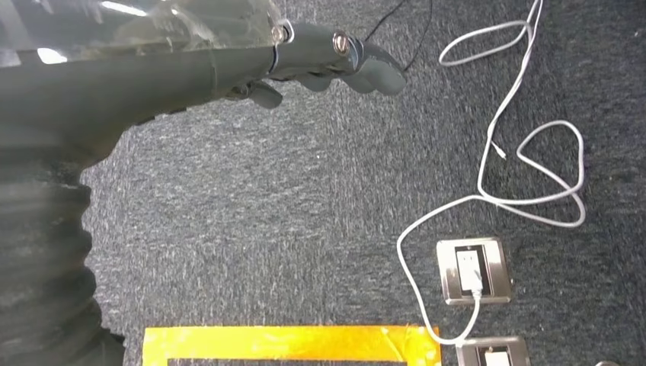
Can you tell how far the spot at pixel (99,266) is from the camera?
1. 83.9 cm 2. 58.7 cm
1. 83.9 cm
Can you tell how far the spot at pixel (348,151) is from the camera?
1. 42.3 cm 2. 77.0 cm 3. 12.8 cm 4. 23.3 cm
2. 77.0 cm
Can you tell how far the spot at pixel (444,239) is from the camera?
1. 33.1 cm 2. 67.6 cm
2. 67.6 cm
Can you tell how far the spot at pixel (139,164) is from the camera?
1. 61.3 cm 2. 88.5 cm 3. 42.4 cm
2. 88.5 cm
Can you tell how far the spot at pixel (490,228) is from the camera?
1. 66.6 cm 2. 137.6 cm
1. 66.6 cm
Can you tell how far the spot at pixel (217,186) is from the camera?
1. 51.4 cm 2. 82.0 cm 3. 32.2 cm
2. 82.0 cm
